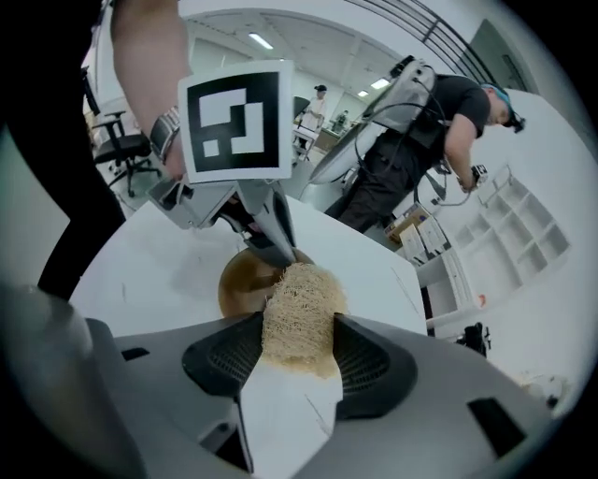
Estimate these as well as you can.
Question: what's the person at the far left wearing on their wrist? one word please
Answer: watch

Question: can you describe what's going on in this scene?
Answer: a gripper is holding a rough, tan, fibrous block over a white table, with a round brownish dish behind it. another gripper device with a black and white square marker is being held by someone on the left. in the background there's a bright room with a person in dark clothes wearing a backpack and headgear, plus some white shelves.

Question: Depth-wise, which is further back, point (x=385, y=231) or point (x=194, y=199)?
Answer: point (x=385, y=231)

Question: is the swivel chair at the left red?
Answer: no, it's black

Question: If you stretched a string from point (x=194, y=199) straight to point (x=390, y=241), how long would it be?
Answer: around 2.327 meters

